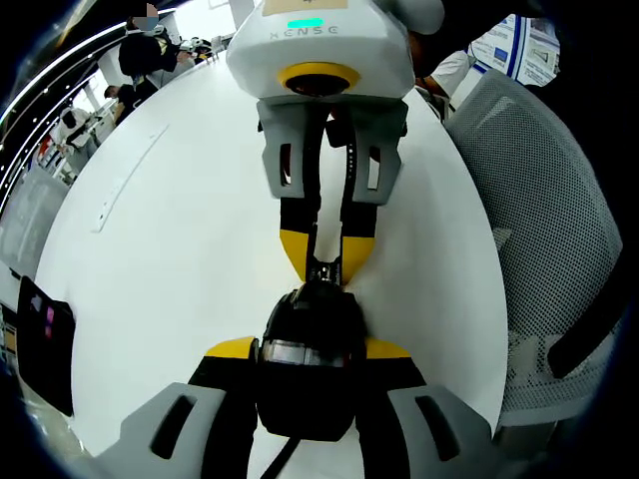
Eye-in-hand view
Depth estimate for the spot at <449, 283>, please. [inches] No need to be exact. Answer in JSON. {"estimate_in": 6}
which one is more distant the tape measure seen at <303, 394> or the spot at <260, 159>
Answer in JSON. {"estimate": "spot at <260, 159>"}
Estimate the distance that separates the spot at <338, 190> and the tape measure seen at <303, 394>. [inches] No need to be exact. Answer in JSON. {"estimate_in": 8}
